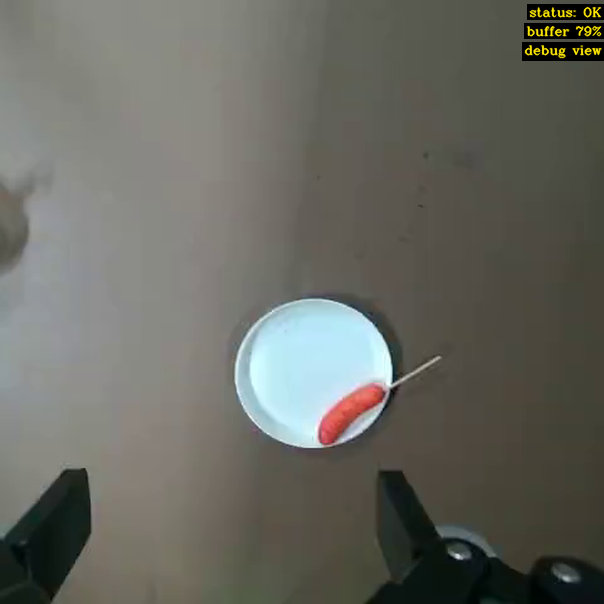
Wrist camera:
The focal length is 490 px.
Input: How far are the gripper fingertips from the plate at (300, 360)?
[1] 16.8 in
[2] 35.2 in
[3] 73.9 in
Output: 1
